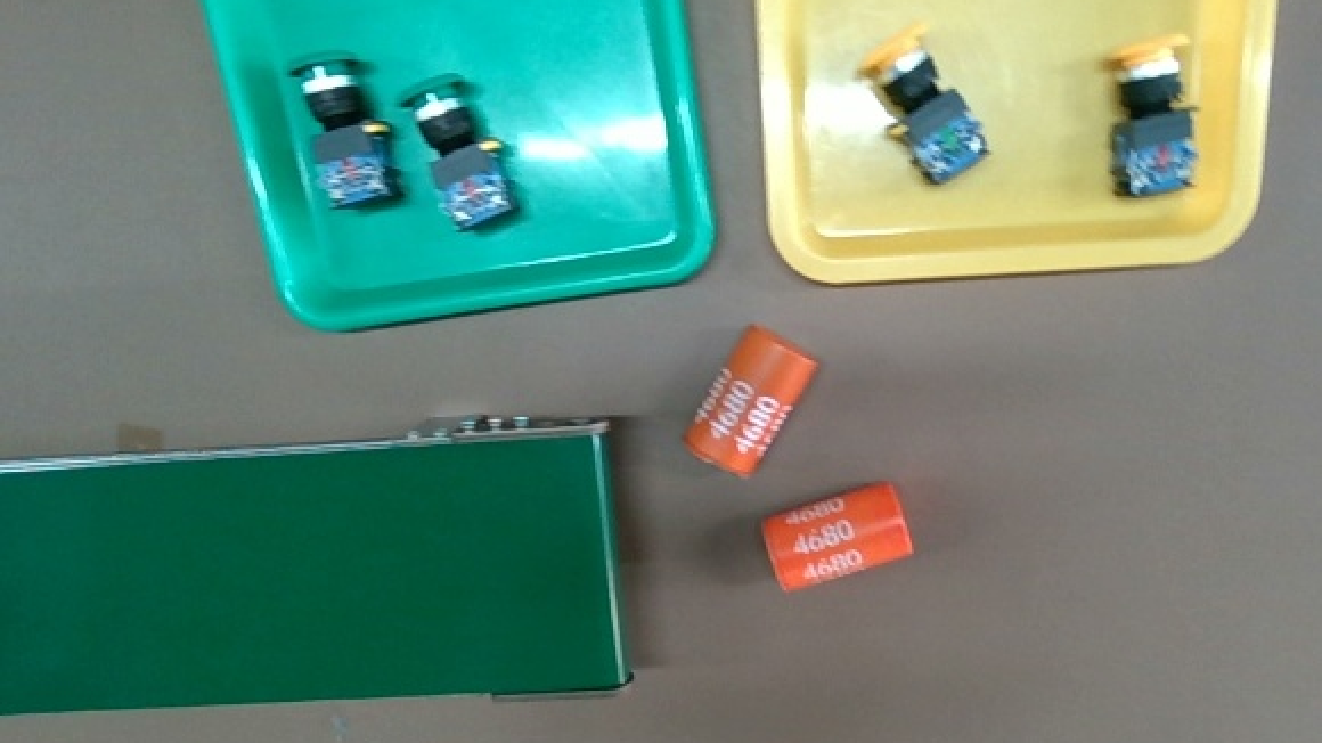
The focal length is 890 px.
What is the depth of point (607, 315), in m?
0.53
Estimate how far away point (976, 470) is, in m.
0.55
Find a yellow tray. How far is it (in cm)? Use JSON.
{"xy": [1031, 1], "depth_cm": 47.5}
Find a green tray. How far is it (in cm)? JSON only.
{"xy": [555, 12], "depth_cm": 48.4}
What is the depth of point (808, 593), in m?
0.57
